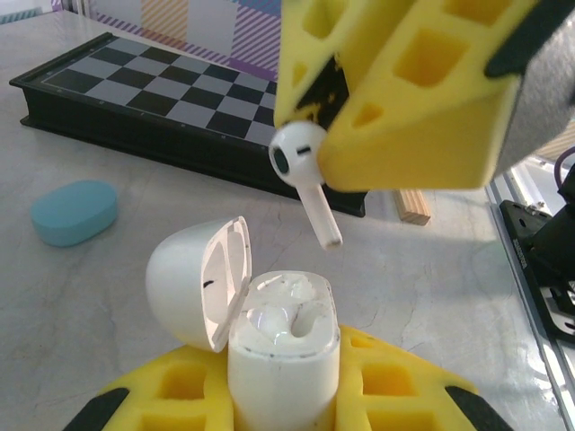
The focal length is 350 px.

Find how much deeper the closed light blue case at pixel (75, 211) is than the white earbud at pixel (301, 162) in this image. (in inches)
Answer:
6.9 inches
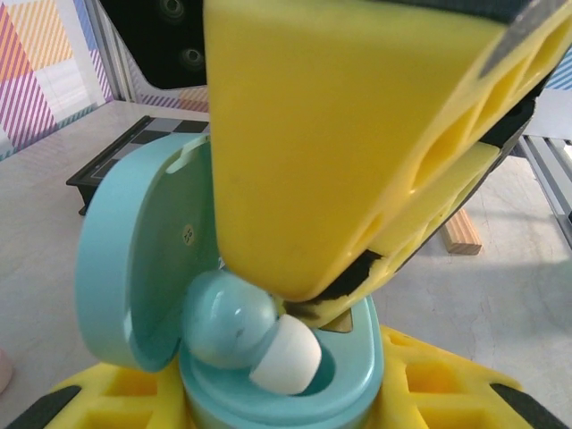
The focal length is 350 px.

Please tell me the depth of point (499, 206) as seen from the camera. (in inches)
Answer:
16.3 inches
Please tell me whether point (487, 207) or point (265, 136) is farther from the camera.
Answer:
point (487, 207)
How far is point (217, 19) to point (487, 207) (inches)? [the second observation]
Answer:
17.6 inches
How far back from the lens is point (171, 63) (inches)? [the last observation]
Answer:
4.8 inches
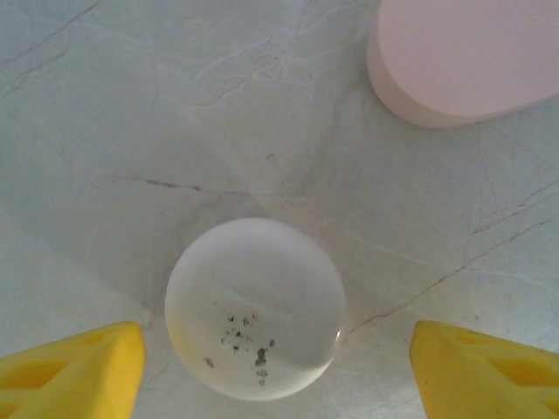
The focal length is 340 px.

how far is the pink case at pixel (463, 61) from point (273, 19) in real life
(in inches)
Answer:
2.1 inches
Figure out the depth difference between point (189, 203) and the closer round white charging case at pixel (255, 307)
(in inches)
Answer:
0.8 inches
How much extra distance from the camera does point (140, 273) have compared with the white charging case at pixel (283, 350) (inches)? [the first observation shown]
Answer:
7.9 inches
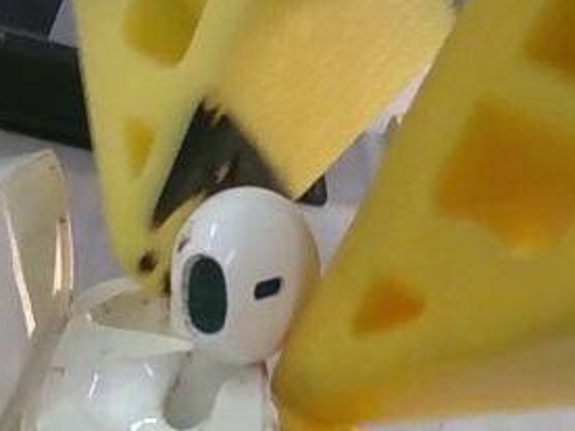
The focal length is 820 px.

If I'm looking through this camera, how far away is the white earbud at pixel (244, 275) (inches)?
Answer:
2.7 inches
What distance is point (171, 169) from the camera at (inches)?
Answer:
3.2 inches
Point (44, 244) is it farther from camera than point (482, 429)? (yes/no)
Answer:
no
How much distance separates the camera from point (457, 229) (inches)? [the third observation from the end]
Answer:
14.0 inches
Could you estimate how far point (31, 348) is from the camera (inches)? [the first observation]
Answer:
7.9 inches
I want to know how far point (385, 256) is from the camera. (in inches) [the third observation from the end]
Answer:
2.6 inches
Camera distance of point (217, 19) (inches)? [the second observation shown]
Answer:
1.6 inches
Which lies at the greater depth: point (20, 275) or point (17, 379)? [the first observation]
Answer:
point (20, 275)
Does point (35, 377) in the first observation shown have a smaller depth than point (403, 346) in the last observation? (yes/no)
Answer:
no
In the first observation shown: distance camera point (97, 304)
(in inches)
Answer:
9.1 inches
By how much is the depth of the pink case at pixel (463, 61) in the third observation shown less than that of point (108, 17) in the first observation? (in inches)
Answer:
22.8 inches
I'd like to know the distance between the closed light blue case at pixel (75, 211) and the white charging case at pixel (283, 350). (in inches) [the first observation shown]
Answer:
9.8 inches
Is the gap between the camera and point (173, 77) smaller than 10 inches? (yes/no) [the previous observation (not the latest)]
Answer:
yes
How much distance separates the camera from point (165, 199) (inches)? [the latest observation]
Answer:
3.2 inches
